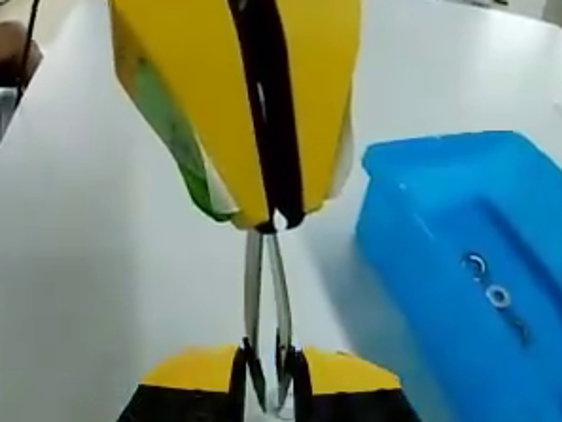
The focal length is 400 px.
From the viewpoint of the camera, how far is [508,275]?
199 millimetres

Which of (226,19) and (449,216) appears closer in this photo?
(226,19)

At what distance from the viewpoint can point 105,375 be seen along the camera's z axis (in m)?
0.141

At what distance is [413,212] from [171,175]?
0.144m

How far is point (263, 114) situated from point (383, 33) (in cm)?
48.0

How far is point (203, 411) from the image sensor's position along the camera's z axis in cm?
7.6

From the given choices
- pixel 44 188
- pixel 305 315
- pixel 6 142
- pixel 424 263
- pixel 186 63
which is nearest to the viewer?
pixel 186 63

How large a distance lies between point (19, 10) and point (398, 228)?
3.777m

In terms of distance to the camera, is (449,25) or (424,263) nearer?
(424,263)

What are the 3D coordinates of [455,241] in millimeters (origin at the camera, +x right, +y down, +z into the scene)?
(100, 19, 216)

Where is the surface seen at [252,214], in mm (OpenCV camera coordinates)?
(-5, 1, 66)

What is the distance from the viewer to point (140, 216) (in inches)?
8.15

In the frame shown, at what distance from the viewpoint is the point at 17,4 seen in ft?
8.979

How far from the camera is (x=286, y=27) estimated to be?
0.069 metres

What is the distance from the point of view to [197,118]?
0.062m

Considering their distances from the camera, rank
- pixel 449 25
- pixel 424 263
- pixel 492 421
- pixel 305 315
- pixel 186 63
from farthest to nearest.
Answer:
1. pixel 449 25
2. pixel 305 315
3. pixel 424 263
4. pixel 492 421
5. pixel 186 63

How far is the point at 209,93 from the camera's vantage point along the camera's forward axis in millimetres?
62

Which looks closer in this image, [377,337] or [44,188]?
[377,337]

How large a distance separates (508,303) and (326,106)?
0.557 feet

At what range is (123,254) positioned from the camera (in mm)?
187

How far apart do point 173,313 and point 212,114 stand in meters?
0.127

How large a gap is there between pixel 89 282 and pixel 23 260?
0.136ft

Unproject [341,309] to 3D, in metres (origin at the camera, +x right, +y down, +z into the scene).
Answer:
(0.028, 0.046, 0.180)
